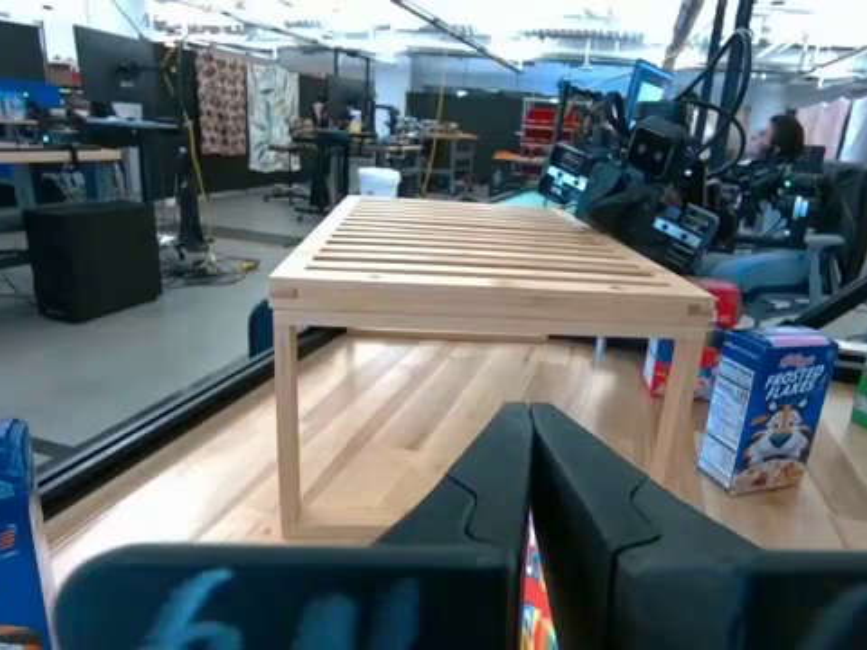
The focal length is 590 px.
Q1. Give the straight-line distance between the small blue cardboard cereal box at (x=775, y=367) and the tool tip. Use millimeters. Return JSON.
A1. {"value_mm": 359}

